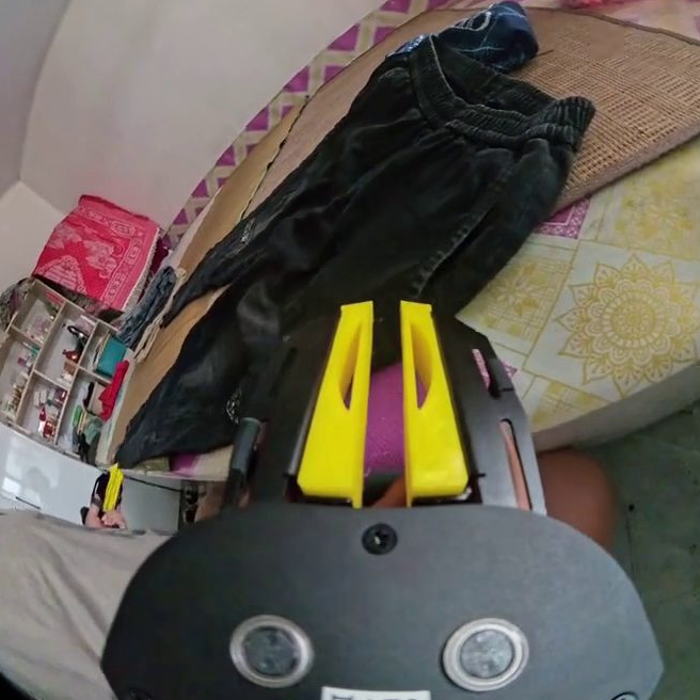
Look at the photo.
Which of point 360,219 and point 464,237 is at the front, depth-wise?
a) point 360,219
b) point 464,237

b)

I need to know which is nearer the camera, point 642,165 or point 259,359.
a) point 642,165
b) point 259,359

a)

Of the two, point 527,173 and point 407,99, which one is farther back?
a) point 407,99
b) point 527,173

a)

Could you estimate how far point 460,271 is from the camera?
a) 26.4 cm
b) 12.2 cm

a)

